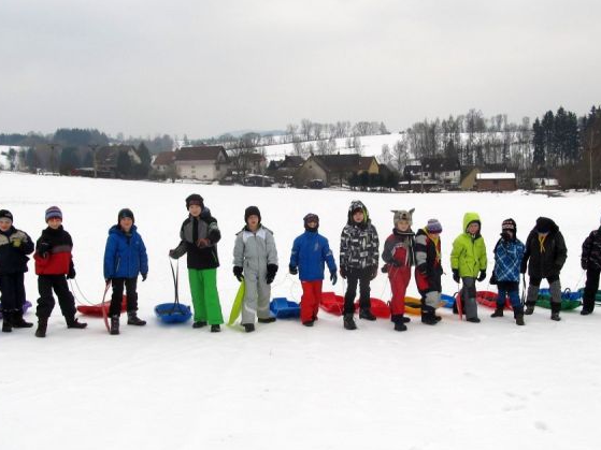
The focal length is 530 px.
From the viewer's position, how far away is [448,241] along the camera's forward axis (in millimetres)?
21388

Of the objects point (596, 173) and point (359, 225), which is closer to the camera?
point (359, 225)

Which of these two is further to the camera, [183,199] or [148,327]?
[183,199]

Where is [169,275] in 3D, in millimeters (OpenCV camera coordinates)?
(-3774, 1461, 15677)

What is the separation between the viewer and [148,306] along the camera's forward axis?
1109 cm

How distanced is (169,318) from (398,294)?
12.2 ft

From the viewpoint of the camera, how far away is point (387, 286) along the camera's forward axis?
1422cm

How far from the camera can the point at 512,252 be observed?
8.49 meters

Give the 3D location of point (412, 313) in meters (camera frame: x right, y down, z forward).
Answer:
(1.97, 1.55, 9.15)

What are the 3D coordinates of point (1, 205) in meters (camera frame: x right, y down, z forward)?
(-14.84, -0.98, 27.66)

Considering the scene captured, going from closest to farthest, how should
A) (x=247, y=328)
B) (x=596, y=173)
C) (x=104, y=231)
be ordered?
1. (x=247, y=328)
2. (x=104, y=231)
3. (x=596, y=173)

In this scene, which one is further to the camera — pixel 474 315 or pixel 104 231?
pixel 104 231

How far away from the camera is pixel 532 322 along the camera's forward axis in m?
8.45

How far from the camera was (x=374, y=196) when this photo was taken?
38.6 meters

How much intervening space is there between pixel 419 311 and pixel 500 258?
5.50 feet

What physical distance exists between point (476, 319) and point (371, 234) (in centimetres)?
230

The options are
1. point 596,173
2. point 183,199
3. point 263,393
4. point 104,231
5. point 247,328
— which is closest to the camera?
point 263,393

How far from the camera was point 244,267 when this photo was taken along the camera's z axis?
8.43 m

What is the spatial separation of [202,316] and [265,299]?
1.01m

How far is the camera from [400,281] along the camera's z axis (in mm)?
8247

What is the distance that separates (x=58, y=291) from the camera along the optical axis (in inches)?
329

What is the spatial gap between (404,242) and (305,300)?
1.86m

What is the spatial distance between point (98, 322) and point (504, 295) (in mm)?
6886
